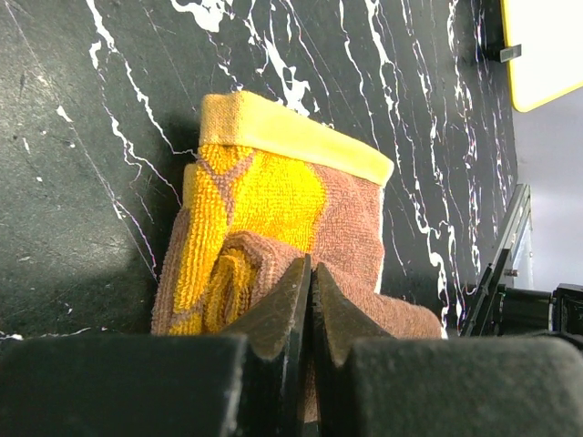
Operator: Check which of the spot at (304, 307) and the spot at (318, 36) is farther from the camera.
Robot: spot at (318, 36)
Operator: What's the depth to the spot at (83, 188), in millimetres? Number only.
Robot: 110
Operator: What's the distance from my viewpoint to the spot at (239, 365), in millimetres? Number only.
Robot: 40
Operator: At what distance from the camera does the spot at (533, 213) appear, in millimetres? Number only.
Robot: 666
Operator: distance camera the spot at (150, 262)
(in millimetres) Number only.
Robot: 125
